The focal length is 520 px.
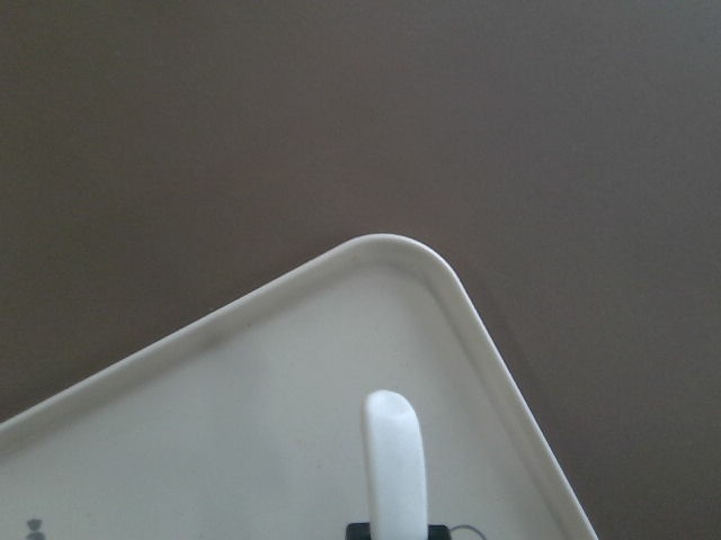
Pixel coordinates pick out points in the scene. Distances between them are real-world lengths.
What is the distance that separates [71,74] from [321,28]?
0.351 feet

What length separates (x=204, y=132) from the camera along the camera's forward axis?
220mm

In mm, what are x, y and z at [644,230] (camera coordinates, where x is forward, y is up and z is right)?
(231, 19, 125)

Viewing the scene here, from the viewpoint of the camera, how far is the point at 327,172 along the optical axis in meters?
0.223

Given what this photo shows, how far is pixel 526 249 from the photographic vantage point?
226mm

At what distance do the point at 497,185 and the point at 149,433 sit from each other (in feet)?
0.580

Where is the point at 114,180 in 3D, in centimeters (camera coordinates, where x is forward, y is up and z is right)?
(21.6, 3.8, -10.2)

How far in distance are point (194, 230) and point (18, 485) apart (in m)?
0.120

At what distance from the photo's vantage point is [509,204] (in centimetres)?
22.7

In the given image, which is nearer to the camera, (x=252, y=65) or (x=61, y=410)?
(x=61, y=410)

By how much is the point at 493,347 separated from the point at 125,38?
0.201 metres

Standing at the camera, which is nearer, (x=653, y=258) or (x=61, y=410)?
(x=61, y=410)

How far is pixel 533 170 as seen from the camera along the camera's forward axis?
0.229m

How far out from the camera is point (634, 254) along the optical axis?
9.03 inches

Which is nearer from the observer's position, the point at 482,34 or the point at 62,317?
the point at 62,317

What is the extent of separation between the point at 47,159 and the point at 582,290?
0.231m

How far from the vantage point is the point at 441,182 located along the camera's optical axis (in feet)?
0.741

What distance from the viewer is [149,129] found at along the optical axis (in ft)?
0.718

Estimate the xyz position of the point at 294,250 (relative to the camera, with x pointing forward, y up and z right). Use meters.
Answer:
(0.219, 0.010, -0.028)

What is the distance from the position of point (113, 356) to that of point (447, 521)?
151mm

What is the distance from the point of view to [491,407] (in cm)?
21.8
